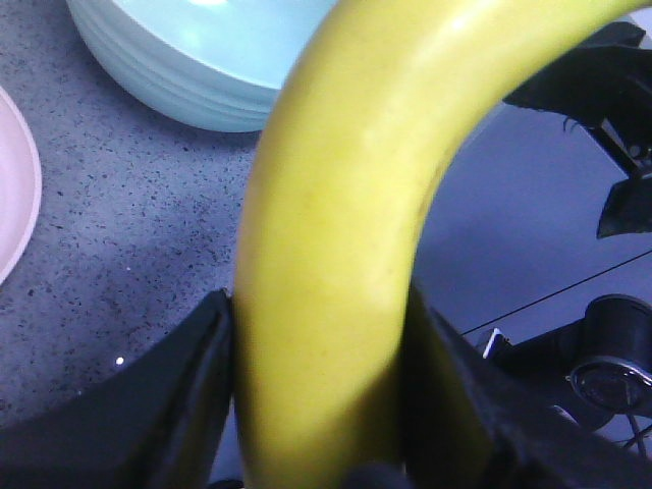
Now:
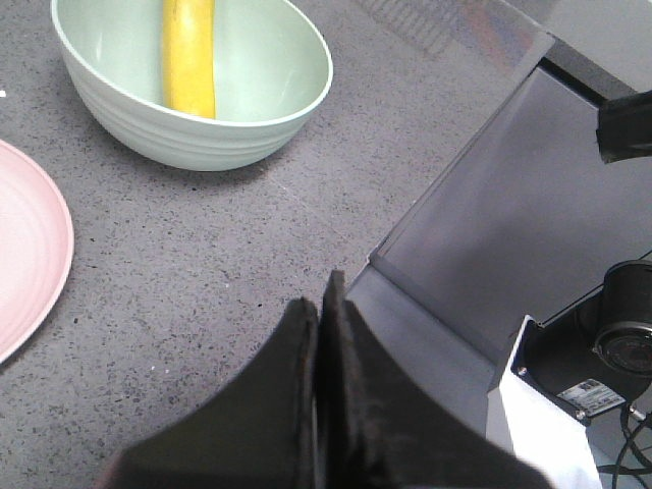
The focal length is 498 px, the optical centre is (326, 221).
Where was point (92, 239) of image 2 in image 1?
[59, 193]
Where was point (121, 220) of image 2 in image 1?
[97, 174]
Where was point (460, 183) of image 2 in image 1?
hidden
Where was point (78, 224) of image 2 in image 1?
[45, 171]
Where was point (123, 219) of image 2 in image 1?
[100, 173]
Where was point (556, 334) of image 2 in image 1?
[531, 357]
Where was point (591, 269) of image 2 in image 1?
[540, 280]
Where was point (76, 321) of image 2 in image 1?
[32, 293]
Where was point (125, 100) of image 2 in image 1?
[133, 32]
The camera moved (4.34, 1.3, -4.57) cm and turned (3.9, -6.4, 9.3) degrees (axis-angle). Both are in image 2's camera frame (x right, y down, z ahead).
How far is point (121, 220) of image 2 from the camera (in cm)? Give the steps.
In image 1: (97, 174)
Lens distortion: small
With the camera's turn undone = (97, 174) rotated by (-3.9, 6.4, -9.3) degrees = (160, 241)
Shift in x = 160 - 121 = 39 px
Pixels from centre = 160 - 326 = -166 px
Depth = (focal length * move right - pixels from centre * move ahead) / shift = (498 * 4.34 - (-166) * (-4.57)) / 39 = (2161.32 - 758.62) / 39 = 1402.7 / 39 = 36.0 cm
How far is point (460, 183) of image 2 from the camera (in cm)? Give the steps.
In image 1: hidden, so can't triangulate
Depth by eye: about 111.1 cm
